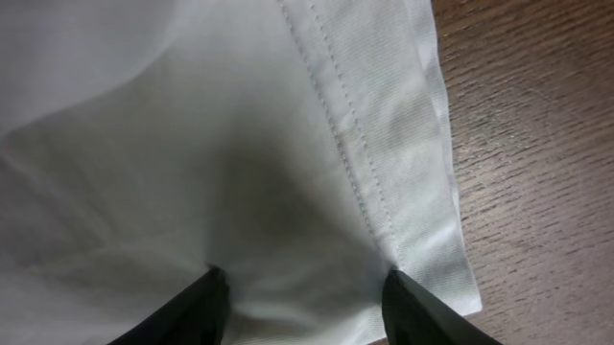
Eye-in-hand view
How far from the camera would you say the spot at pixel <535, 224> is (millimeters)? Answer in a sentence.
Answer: The spot at pixel <535, 224> is at a depth of 100 millimeters.
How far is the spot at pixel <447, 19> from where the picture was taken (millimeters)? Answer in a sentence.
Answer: The image puts the spot at pixel <447, 19> at a depth of 77 millimeters.
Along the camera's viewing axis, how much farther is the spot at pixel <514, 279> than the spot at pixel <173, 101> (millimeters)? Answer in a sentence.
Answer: Behind the spot at pixel <173, 101>, at a greater camera distance, sits the spot at pixel <514, 279>, by 29 millimeters.
